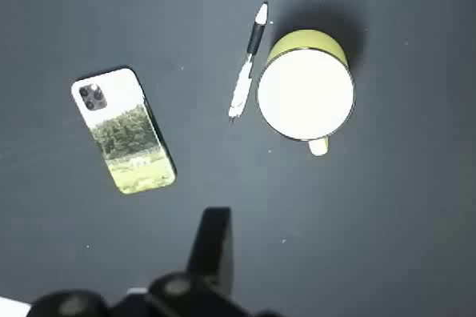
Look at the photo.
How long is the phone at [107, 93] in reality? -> 14.9 centimetres
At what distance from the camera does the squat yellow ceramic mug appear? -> 55.3 centimetres
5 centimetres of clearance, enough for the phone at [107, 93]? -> no
